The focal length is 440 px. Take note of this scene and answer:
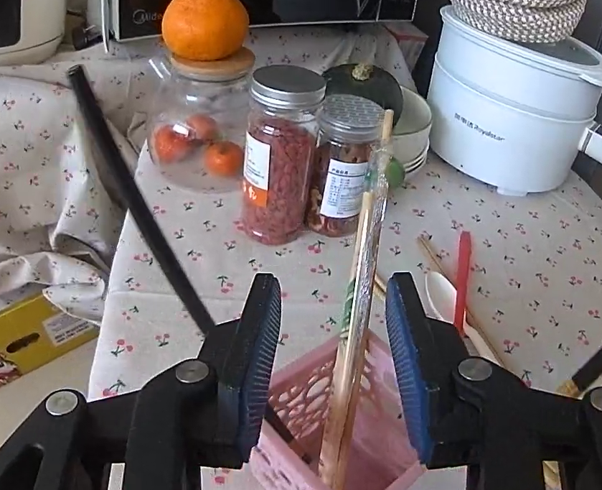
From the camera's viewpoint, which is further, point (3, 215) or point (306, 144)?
point (3, 215)

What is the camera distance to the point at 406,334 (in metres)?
0.095

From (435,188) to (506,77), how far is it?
0.502ft

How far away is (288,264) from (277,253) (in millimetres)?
16

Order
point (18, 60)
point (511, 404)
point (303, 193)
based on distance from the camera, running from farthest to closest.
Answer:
point (18, 60) → point (303, 193) → point (511, 404)

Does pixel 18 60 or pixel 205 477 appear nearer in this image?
pixel 205 477

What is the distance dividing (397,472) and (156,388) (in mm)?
229

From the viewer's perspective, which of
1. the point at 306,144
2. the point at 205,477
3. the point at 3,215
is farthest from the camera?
the point at 3,215

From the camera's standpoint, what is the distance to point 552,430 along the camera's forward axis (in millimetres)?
64

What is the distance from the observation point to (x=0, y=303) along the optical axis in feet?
1.631

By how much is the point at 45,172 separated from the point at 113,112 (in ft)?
0.376

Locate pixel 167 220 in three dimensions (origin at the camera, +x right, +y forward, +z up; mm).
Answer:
(-126, 403, 21)

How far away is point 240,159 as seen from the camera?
45.1 cm

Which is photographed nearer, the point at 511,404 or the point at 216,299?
the point at 511,404

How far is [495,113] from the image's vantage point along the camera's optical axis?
433mm

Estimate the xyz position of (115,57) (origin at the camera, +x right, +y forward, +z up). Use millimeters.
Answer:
(-228, 462, 215)

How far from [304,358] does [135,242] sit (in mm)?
237

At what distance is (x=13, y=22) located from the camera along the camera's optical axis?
38.0cm

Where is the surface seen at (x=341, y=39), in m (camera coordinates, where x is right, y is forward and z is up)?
(0.060, 0.624, 0.314)

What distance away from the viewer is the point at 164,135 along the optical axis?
438mm

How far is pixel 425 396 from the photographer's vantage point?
0.076 meters

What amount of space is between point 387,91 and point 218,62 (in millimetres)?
183

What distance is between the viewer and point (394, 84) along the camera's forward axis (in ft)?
1.493
